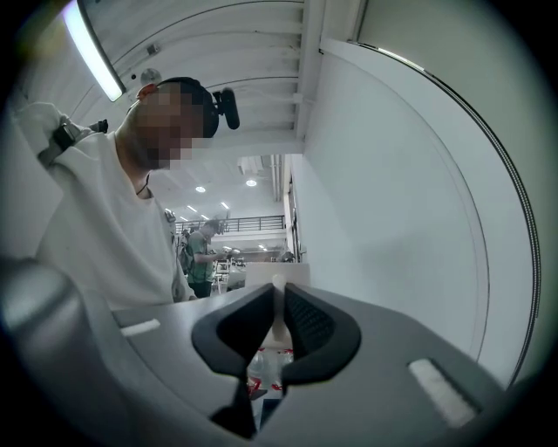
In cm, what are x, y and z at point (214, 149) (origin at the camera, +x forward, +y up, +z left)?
(141.6, 87.1, 82.1)

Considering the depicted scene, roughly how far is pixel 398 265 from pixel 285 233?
643.3 centimetres

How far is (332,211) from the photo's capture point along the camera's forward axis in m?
0.918

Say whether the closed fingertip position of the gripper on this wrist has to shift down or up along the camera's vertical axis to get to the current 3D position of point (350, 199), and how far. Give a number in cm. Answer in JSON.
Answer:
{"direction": "up", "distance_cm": 16.6}

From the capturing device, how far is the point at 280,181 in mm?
6252

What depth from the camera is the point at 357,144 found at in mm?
538

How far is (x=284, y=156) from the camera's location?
15.144ft

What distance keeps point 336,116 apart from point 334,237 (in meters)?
0.817

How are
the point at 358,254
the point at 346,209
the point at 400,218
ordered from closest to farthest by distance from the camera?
1. the point at 400,218
2. the point at 358,254
3. the point at 346,209

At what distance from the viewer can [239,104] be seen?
1.076 m

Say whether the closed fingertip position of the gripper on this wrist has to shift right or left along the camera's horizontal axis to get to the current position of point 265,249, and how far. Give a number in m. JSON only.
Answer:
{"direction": "left", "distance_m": 0.845}

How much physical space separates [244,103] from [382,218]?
1.566 metres

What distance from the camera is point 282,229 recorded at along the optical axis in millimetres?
6959

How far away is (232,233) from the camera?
6963 mm

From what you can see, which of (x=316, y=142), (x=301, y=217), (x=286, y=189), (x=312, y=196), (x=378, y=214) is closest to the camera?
(x=378, y=214)

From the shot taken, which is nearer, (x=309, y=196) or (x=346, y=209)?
(x=346, y=209)

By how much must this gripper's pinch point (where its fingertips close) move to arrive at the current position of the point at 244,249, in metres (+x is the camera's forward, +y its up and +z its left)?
(6.907, -1.548, 2.019)

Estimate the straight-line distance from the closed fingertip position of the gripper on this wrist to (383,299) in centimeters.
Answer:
56.9

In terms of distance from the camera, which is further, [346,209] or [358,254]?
[346,209]

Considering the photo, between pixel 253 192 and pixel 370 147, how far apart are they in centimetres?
714.8

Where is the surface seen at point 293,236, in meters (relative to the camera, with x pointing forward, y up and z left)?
(5.642, -0.691, -0.521)

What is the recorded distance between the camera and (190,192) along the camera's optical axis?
645.2 centimetres

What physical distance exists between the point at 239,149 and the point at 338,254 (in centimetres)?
155.8

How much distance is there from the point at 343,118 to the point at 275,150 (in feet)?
3.476

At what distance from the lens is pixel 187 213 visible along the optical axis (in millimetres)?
6535

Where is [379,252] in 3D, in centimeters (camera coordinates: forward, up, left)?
(45.0, -13.1, -39.5)

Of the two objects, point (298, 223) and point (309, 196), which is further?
point (298, 223)
